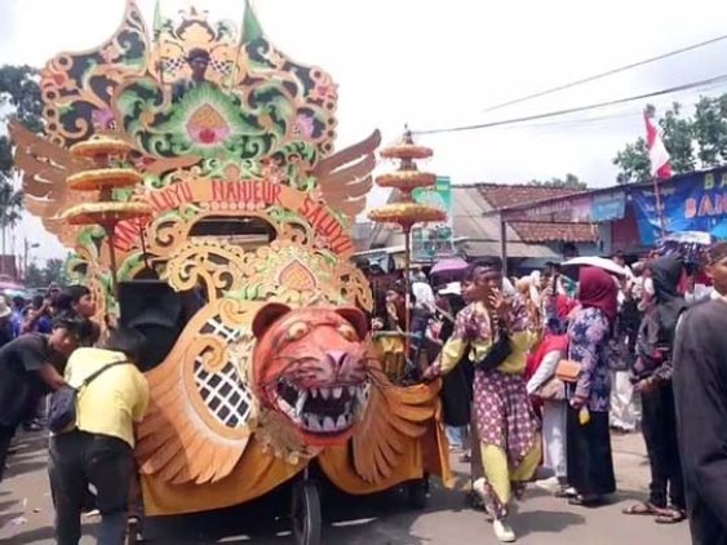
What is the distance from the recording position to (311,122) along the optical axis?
7.67 metres

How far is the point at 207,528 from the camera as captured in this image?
19.3 feet

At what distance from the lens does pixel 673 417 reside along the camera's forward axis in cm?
560

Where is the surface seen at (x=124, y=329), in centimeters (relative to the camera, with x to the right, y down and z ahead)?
(-141, 34, 521)

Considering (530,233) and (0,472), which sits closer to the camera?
(0,472)

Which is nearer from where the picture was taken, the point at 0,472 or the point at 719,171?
the point at 0,472

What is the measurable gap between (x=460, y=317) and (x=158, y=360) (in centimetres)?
198

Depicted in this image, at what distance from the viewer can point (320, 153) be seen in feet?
25.2

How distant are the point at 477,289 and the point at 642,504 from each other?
1916 millimetres

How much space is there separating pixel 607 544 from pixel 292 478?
194cm

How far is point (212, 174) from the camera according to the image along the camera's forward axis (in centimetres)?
653

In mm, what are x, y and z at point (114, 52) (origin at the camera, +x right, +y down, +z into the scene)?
(-2087, -1844, 7391)

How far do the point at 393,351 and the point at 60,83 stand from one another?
348cm

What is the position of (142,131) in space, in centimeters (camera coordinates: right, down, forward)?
(-177, -113, 707)

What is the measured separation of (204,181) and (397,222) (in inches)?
57.1

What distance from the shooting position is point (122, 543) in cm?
450

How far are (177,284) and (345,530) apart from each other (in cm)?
194

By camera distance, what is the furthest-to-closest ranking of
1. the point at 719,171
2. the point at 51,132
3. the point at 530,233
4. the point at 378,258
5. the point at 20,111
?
the point at 20,111, the point at 530,233, the point at 378,258, the point at 719,171, the point at 51,132

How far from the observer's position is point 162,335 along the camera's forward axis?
5.76m

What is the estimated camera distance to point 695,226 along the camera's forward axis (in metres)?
12.8

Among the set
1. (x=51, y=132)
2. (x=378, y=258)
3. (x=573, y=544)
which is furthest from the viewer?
(x=378, y=258)

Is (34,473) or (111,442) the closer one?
(111,442)

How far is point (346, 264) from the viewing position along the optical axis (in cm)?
633
